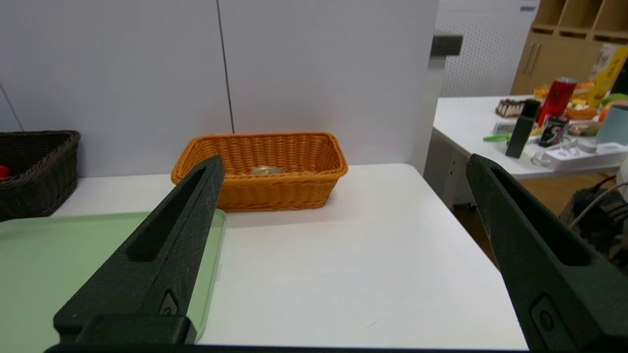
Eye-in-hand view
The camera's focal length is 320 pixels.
### Camera-to-spot at pixel [539, 63] range? Roughly is fine.
260 centimeters

### farther from camera: the spot at pixel [335, 204] or the spot at pixel [503, 88]?
the spot at pixel [503, 88]

### Work out whether the spot at pixel [582, 194] or the spot at pixel [177, 64] is the more distant one.
the spot at pixel [582, 194]

### What's the distance from my viewpoint to the spot at pixel [426, 189]? Roughly is fine.
65 centimeters

### Say whether the spot at pixel [148, 73] is located less than 30 centimeters from the camera that shot this. (Y/N)
N

### For the log: distance between the spot at pixel [426, 189] and the spot at pixel [539, 63]? Roughly is fine.
271 centimeters

